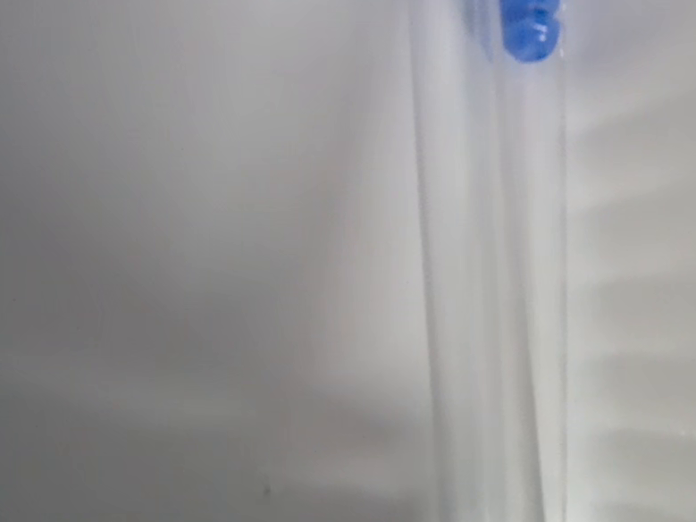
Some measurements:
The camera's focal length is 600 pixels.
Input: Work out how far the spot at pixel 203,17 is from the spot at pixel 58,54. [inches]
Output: roughly 0.7 in
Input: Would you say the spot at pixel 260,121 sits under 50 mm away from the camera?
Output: no
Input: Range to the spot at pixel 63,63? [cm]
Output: I'd say 9.0 cm.
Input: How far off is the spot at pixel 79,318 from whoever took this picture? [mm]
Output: The spot at pixel 79,318 sits about 89 mm away.
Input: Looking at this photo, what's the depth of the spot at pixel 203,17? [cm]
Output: 9.7 cm, roughly.
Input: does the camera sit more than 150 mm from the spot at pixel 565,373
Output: no
